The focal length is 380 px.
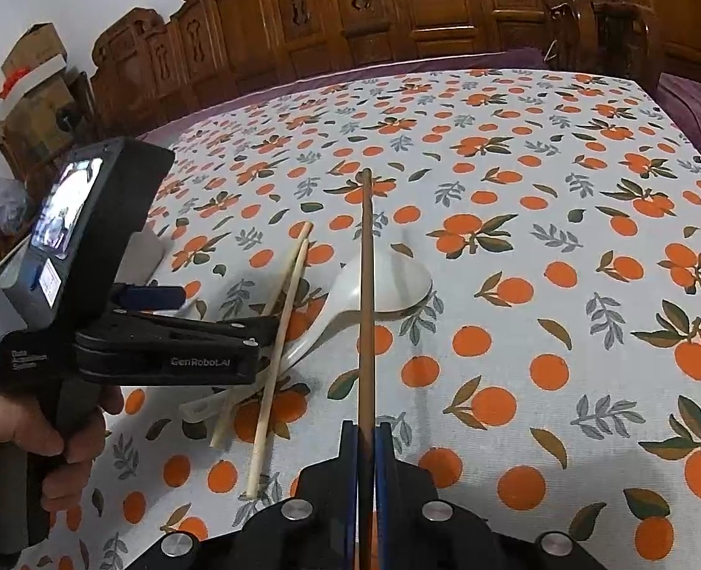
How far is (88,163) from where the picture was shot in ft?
0.469

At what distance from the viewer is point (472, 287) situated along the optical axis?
223mm

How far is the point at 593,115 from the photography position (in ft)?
1.158

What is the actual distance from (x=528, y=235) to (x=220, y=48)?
1.521m

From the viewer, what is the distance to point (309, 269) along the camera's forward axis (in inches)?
10.90

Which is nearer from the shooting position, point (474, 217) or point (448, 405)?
point (448, 405)

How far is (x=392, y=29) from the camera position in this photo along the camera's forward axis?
104.4 cm

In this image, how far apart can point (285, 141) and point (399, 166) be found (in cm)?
19.9

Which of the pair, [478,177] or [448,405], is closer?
[448,405]

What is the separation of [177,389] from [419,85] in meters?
0.512

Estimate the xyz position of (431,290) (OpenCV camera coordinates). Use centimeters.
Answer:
(4.9, 0.3, 23.0)

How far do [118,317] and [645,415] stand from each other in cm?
25.0

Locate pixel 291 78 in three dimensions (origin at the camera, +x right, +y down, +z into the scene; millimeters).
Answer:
(-216, -765, 1255)

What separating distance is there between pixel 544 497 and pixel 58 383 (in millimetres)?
218

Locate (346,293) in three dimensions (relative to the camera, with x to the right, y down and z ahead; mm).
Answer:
(-3, 5, 227)

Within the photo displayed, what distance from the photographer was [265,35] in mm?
1189

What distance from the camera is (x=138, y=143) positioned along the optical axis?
0.134 m

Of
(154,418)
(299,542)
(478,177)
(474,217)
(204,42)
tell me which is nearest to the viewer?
(299,542)

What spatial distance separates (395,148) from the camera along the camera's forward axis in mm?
375

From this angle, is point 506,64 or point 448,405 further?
point 506,64

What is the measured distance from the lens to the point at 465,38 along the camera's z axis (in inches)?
38.52

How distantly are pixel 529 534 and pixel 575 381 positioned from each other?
79 millimetres

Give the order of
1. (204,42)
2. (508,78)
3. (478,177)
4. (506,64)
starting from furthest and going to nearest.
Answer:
(204,42) → (506,64) → (508,78) → (478,177)
